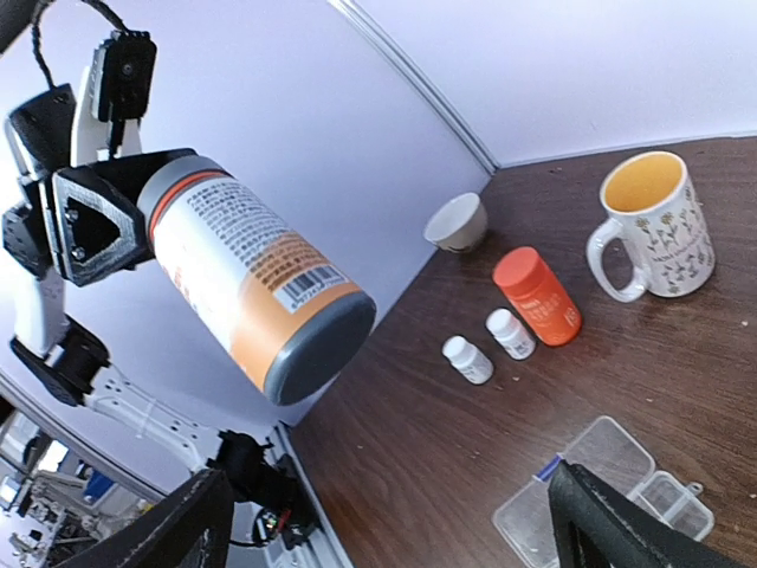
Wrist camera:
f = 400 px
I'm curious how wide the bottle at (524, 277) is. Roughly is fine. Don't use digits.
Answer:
Five centimetres.
